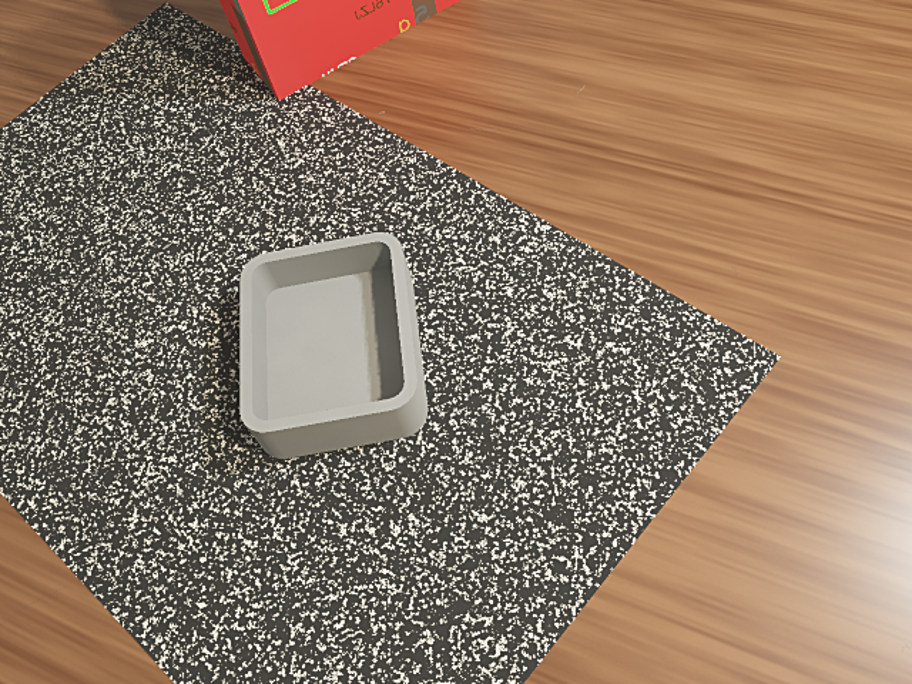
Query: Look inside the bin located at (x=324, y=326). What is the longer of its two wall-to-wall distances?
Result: 0.080 m
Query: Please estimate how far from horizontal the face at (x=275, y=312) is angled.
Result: 0 deg
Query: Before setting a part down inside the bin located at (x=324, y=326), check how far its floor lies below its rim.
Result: 0.021 m
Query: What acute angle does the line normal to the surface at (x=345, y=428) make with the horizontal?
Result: 0 deg
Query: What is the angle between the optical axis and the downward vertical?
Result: 32 deg
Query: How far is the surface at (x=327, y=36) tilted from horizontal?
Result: 90 deg
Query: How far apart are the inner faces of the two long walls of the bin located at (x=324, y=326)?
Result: 0.063 m
